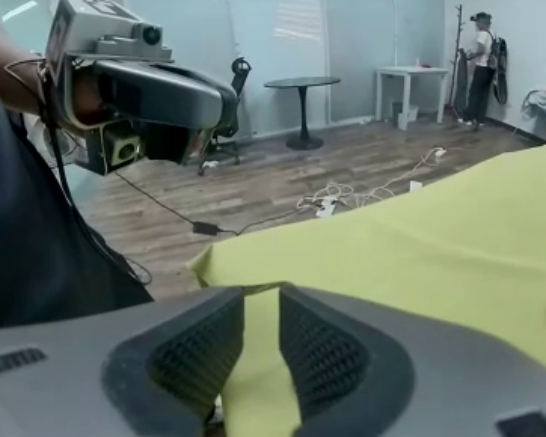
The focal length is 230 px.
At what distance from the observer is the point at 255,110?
8.192 feet

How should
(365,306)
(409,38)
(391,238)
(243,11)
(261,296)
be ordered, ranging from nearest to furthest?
(365,306) → (261,296) → (391,238) → (243,11) → (409,38)

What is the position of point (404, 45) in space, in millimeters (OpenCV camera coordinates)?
(1885, -2247, 2328)

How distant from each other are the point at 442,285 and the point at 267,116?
2690 millimetres

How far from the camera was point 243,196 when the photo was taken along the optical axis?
5.898ft

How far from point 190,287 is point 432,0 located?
14.423 feet

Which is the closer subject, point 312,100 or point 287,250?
point 287,250

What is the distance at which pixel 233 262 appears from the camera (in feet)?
1.041

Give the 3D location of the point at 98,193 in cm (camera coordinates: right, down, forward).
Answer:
(-180.8, -19.2, 198.0)

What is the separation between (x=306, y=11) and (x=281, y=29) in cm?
38.5

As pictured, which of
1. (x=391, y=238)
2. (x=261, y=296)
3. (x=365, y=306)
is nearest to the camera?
(x=365, y=306)

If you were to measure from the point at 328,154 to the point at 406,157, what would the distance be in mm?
791

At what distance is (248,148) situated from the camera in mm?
2540

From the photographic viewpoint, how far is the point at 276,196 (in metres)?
1.766

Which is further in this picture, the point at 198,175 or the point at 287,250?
the point at 198,175

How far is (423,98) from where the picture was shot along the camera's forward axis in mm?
2692

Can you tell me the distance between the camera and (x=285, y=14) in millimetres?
1887

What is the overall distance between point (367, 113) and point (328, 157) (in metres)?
1.302

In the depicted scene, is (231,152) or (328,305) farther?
(231,152)

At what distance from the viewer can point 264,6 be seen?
1.795 m

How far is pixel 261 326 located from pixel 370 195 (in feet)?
5.372

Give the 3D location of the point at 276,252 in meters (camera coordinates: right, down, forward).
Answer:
(0.006, 0.049, 0.328)

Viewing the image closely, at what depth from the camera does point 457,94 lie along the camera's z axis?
253.8cm
